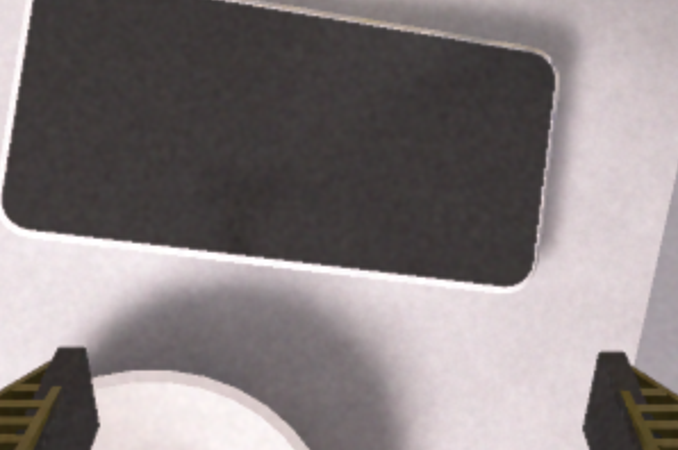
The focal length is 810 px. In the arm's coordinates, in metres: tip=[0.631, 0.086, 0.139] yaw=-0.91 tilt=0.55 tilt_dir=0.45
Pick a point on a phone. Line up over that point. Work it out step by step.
Phone: pixel (276, 135)
Spot straight below the gripper: (309, 318)
Error right in the image ≈ -0.011 m
Error up in the image ≈ 0.051 m
Image right, in the arm's axes = (cos(yaw), sin(yaw)) = (cos(-0.91), sin(-0.91)) = (0.614, -0.790)
Image up, in the arm's axes = (-sin(yaw), cos(yaw)) = (0.790, 0.614)
Move = error right × image right + error up × image up = -0.011 × (0.614, -0.790) + 0.051 × (0.790, 0.614) = (0.034, 0.040) m
New position = tip + move = (0.631, 0.086) + (0.034, 0.040) = (0.665, 0.126) m
Distance to move = √(0.034² + 0.040²) = 0.052 m
Already lined up (within 0.02 m)? 0.052 ≥ 0.02, so no
